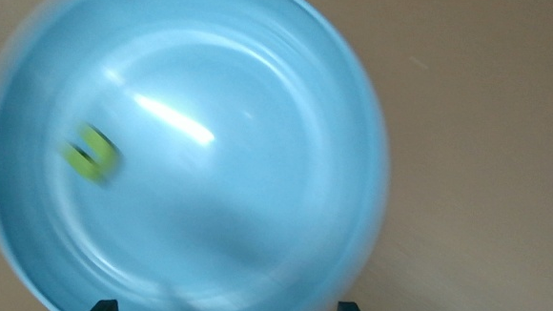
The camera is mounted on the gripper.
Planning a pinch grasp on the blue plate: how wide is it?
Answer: roughly 23.3 centimetres
